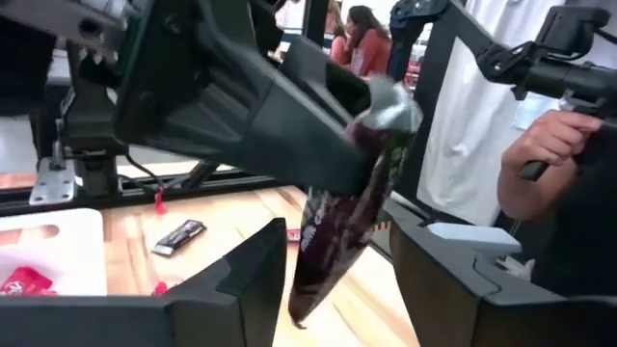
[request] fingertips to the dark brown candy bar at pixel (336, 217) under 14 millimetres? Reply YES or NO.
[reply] NO
